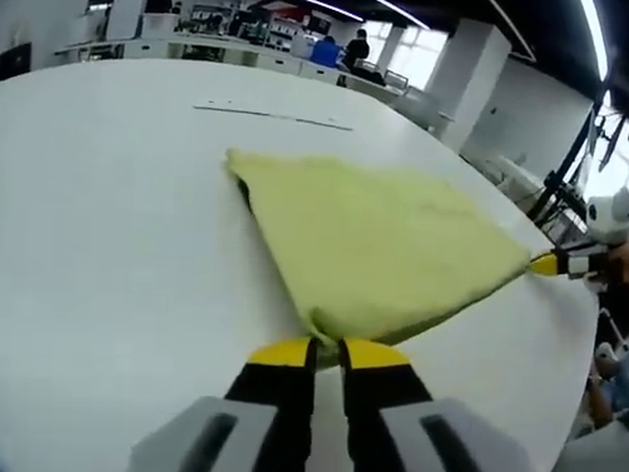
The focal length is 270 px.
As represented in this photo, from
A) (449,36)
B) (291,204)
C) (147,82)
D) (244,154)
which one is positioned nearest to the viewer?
(291,204)

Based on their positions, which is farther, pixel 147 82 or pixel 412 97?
pixel 412 97

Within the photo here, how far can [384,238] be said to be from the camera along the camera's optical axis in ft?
0.708

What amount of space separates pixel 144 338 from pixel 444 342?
188 mm

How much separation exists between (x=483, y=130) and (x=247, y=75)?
475.0 cm

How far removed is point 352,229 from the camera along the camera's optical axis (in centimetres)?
21.1

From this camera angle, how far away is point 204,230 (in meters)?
0.179

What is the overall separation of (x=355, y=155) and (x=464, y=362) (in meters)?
0.308

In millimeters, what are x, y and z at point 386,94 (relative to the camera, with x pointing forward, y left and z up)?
(2549, -784, 1562)

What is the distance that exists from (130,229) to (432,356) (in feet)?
0.740

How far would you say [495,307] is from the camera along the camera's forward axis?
0.207 metres

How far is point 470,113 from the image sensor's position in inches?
133.38

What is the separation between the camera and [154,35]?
133.2cm

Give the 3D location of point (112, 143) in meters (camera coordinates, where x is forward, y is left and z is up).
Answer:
(0.230, 0.240, 0.106)

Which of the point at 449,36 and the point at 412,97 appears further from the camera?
the point at 449,36

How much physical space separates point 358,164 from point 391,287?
0.222 metres

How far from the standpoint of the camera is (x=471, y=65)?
9.442 ft

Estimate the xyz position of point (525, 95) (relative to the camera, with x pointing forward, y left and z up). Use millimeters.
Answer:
(2934, -3569, 2379)

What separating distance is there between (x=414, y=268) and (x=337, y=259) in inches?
2.69

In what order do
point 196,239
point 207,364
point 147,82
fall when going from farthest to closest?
1. point 147,82
2. point 196,239
3. point 207,364

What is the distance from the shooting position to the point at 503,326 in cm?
18.9

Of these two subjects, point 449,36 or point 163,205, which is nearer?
point 163,205

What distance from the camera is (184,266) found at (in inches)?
6.00
